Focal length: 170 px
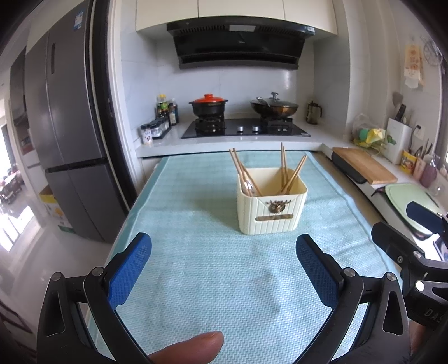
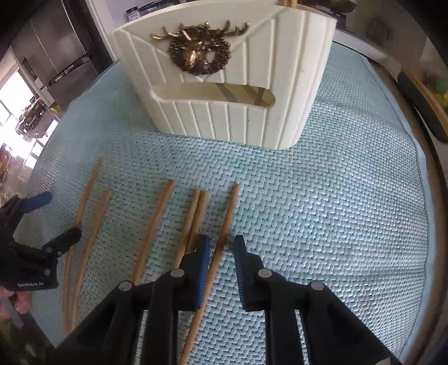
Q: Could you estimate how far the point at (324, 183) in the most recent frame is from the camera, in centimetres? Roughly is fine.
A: That's 14 centimetres.
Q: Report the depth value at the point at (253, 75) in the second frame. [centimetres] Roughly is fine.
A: Its depth is about 9 centimetres.
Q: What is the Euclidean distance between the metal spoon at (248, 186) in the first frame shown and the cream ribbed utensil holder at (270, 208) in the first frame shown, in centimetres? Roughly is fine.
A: Somewhere around 10 centimetres.
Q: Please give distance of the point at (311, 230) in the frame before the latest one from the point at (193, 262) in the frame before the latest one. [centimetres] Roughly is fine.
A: Around 32 centimetres.
